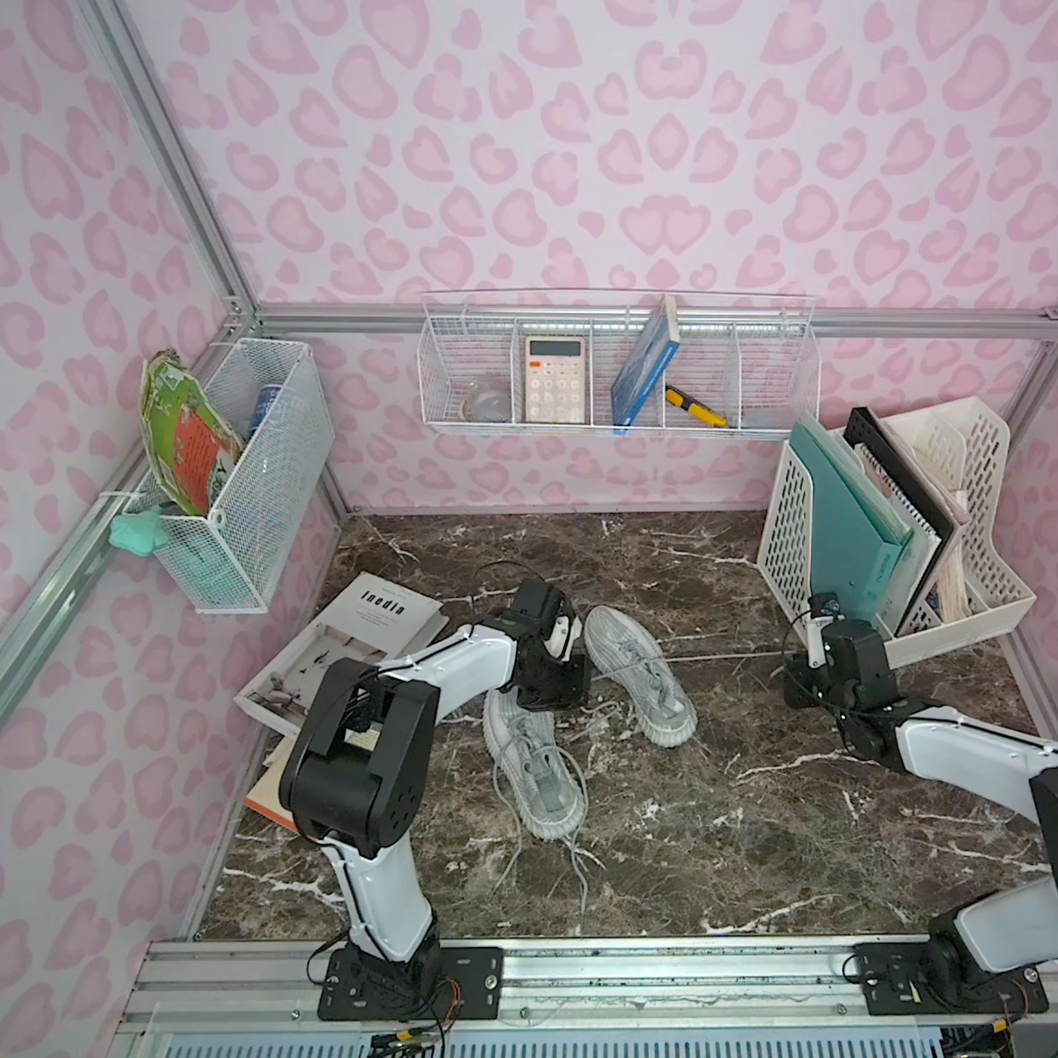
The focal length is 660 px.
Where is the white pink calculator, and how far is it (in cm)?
(555, 368), 96.4 cm
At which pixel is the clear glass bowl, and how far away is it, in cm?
(485, 406), 95.8 cm
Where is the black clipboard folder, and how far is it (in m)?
(864, 428), 0.910 m
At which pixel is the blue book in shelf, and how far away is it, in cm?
(648, 361), 90.3 cm
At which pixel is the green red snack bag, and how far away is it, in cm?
(189, 443), 76.6 cm
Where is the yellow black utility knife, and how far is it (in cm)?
(703, 411), 99.1 cm
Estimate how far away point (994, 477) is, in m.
1.011
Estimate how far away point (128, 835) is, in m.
0.756
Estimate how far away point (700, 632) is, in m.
1.064
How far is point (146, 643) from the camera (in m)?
0.787
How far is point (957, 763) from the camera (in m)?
0.592
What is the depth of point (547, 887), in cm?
82.3
